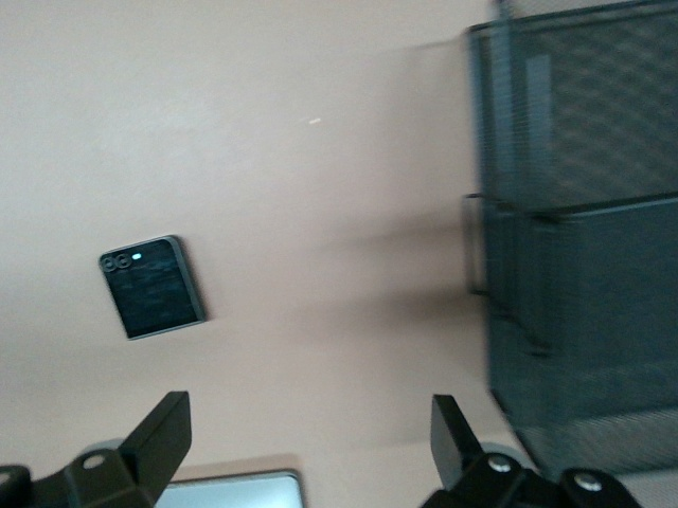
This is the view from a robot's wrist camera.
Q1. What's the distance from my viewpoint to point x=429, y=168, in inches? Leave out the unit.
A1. 13.9

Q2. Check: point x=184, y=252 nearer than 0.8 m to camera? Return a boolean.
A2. True

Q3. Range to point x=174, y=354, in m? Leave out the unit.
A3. 0.391

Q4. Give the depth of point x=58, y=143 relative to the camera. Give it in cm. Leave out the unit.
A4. 35.0

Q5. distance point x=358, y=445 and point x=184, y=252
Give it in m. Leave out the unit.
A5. 0.254

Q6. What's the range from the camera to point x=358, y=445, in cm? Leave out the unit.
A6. 41.1

